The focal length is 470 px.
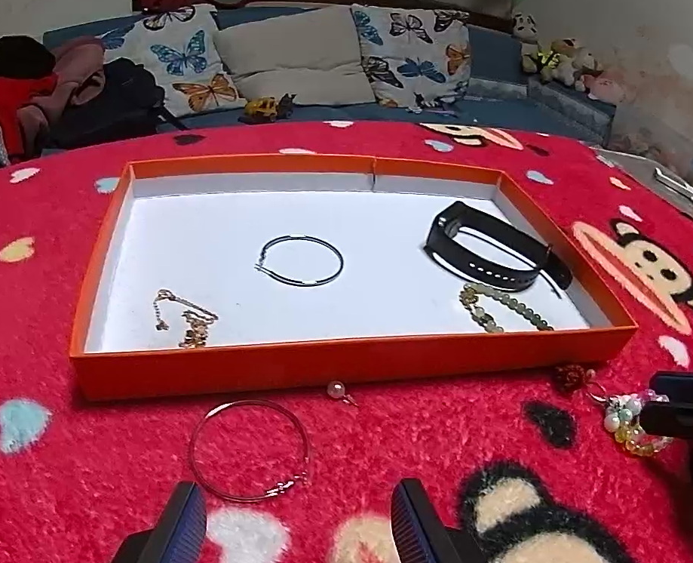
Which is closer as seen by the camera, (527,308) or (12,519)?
(12,519)

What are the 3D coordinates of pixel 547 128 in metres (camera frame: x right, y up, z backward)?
(0.877, 0.696, -1.830)

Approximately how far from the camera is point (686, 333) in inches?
12.03

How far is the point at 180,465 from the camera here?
0.543 ft

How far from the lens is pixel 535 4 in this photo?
211.7cm

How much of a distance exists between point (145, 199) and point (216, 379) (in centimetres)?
18.9

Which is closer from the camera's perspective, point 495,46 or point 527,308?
point 527,308

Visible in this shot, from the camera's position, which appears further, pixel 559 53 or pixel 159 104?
pixel 559 53

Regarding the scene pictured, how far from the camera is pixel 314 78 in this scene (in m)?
1.667

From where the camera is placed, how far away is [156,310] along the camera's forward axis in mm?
229

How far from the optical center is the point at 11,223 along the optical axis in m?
0.295

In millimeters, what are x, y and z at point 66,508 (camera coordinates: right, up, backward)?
(-109, -84, -140)

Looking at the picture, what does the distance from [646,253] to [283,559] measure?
42.5 cm

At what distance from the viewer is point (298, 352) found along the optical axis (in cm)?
18.7

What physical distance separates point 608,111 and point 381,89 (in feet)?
3.431

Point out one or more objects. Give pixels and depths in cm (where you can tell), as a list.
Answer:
- thin wire bangle [252, 453]
- blue sofa [372, 112]
- small pearl stud [337, 390]: 20.2 cm
- black watch band [494, 253]
- gold chain [192, 315]
- green bead bracelet [505, 309]

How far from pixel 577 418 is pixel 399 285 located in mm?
127

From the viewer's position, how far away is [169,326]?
0.222m
